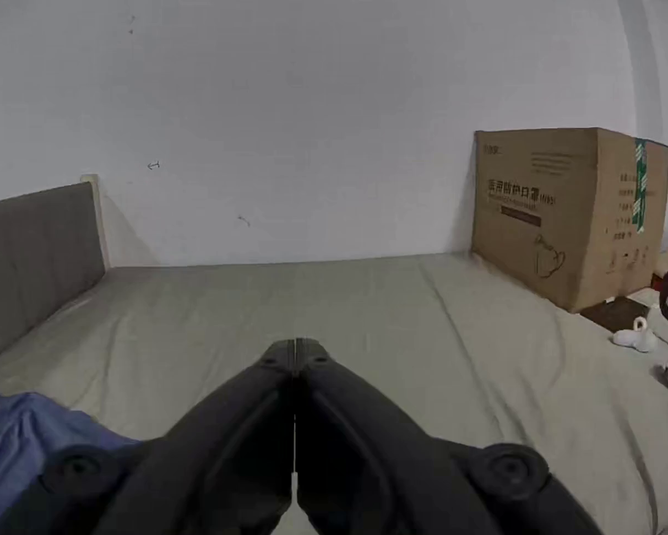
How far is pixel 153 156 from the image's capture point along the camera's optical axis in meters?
0.95

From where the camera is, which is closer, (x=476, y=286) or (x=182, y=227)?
(x=476, y=286)

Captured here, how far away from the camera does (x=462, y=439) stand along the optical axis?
0.42 meters

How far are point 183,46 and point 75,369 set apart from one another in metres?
1.07

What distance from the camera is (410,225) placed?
3.911 feet

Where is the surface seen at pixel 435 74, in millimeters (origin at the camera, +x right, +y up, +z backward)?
(409, 705, -994)

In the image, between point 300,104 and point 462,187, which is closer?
point 300,104

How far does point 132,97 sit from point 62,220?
1.696 feet

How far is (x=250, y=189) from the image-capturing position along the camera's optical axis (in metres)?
1.05

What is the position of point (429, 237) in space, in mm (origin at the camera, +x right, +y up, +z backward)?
(383, 110, -1224)

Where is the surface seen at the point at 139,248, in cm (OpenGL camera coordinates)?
(-75.3, 5.2, -106.0)

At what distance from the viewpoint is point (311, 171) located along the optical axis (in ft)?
3.48

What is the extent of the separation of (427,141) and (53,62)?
156.9 centimetres

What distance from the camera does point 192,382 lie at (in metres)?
0.53

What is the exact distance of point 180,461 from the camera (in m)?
0.05

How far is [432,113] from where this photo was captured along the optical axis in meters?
1.05

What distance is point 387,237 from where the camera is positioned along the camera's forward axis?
119.5cm

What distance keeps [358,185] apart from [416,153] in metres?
0.25

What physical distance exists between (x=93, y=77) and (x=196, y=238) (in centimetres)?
77.4

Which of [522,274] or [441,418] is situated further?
[522,274]

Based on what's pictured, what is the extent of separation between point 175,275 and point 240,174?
42.6cm
